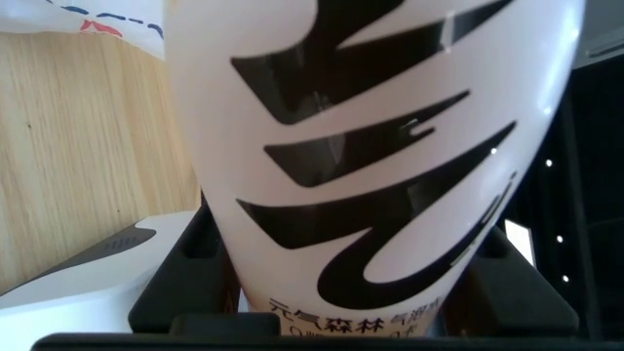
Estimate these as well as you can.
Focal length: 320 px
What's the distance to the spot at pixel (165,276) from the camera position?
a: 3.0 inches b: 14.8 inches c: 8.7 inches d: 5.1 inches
a
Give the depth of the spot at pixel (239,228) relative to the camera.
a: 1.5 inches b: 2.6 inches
b
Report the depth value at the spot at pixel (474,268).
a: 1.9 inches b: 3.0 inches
b
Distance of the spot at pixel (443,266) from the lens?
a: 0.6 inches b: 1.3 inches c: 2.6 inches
c
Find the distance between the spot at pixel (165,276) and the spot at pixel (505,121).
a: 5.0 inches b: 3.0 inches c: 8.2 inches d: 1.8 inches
b
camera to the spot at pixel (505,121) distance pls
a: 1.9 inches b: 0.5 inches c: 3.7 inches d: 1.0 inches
a
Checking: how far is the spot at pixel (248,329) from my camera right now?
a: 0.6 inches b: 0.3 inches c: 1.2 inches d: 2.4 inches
d
